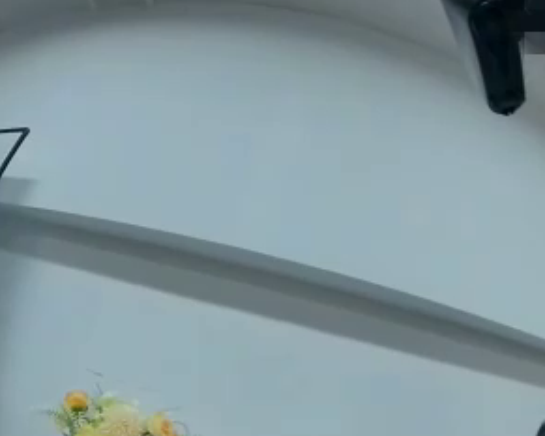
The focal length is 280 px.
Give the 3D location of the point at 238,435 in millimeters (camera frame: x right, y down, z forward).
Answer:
(-111, 635, 666)

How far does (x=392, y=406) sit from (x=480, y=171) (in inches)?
37.28

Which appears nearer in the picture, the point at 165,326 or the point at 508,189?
the point at 165,326

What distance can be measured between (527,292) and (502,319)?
168 millimetres

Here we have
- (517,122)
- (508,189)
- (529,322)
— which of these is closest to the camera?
(529,322)

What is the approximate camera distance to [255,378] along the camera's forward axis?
0.758 metres

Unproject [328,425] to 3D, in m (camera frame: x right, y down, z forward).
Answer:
(0.172, 0.613, 0.676)

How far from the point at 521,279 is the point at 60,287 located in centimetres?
169.1

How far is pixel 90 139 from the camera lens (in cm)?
110.0

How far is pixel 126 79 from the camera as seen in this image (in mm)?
1294

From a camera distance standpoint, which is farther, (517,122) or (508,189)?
(517,122)

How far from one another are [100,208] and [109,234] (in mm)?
116

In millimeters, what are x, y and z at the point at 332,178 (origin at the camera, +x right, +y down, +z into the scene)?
(195, -134, 953)

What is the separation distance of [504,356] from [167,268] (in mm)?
1268

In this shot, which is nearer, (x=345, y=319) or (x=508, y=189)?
(x=345, y=319)

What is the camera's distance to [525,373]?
716 mm

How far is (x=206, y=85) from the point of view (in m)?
1.223

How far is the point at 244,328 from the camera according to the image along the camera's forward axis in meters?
0.839

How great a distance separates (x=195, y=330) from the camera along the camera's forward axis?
2.758ft

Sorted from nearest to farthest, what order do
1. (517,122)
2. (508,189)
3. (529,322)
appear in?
1. (529,322)
2. (508,189)
3. (517,122)

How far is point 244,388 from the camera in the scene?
2.440 feet

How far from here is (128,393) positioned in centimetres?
73.2

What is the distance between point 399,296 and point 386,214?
0.267 m
